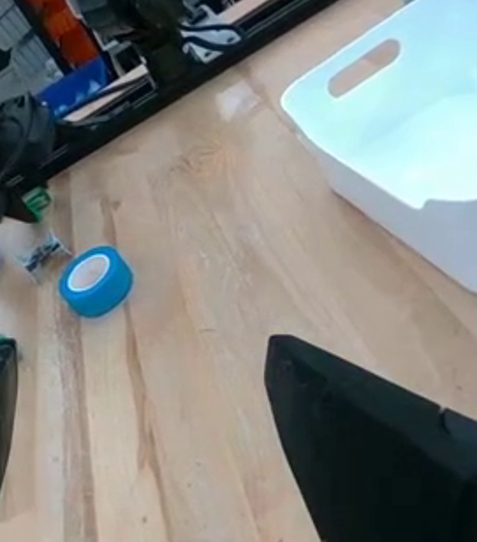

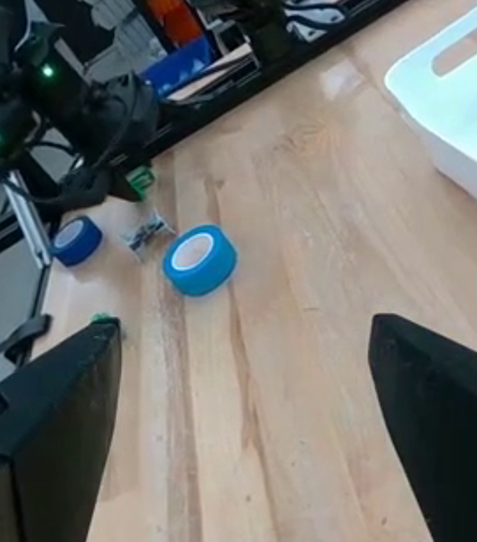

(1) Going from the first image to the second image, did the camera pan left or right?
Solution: Left.
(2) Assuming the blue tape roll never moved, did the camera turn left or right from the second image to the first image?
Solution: Right.
